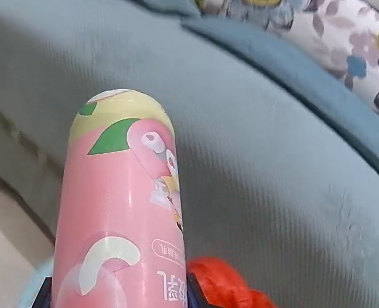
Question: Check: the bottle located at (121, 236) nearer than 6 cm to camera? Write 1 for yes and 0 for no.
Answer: 0

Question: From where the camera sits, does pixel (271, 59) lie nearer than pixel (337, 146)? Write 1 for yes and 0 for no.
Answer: 0

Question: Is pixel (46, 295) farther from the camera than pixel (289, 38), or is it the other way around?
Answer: pixel (289, 38)

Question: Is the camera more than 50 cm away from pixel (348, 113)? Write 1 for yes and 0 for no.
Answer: 1

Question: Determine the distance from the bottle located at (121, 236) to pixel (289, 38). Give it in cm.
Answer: 86.7

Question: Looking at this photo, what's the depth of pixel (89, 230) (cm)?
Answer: 9.4

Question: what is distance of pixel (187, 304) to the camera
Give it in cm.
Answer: 9.5

